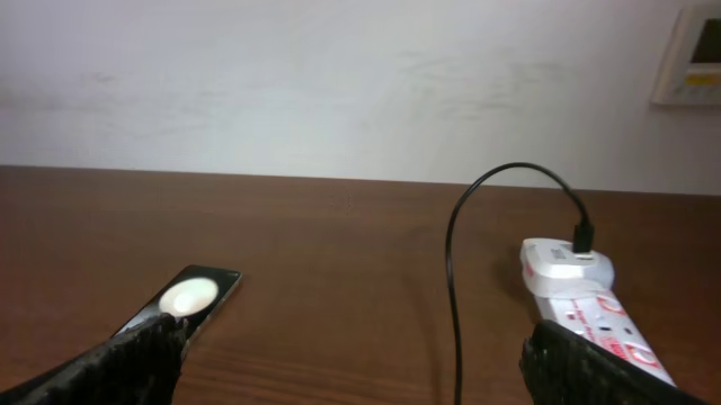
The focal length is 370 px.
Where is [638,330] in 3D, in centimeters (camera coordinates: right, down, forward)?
(25.4, 11.7, 32.8)

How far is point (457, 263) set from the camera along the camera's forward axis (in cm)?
42.3

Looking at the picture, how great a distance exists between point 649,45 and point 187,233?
67.6 cm

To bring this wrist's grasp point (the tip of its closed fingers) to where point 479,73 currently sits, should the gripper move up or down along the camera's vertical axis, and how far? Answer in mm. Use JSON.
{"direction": "up", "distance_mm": 225}

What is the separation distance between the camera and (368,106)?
23.11 inches

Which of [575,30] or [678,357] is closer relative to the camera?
[678,357]

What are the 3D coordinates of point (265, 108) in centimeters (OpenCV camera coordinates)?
(-15.4, -15.6, 61.3)

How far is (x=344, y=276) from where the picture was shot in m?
0.406

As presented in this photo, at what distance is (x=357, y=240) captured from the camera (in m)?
0.472

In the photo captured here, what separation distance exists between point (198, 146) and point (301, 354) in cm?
48.3

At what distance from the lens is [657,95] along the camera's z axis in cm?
50.7

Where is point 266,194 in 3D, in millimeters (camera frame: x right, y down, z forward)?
(-149, -12, 602)

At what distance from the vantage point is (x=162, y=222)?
0.527m

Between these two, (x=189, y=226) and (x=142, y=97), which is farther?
(x=142, y=97)

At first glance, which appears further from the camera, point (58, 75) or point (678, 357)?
point (58, 75)

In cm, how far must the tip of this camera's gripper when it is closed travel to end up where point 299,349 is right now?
24.7

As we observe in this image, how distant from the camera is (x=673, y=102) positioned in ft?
1.656

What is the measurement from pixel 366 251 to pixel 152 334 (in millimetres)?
371

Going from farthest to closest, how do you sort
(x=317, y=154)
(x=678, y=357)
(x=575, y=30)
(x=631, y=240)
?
(x=317, y=154) → (x=575, y=30) → (x=631, y=240) → (x=678, y=357)

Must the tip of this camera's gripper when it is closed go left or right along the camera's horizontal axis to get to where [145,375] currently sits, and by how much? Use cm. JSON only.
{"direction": "left", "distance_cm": 4.7}

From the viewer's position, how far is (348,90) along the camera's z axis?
0.581 m

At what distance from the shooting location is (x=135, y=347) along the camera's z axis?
7.7 centimetres

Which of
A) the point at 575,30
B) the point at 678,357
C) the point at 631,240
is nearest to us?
the point at 678,357

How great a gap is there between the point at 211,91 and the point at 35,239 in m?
0.328

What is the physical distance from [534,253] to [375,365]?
0.179 metres

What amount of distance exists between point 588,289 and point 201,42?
62.2cm

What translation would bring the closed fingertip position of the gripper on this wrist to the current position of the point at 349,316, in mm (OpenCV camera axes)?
(-7, 76, 256)
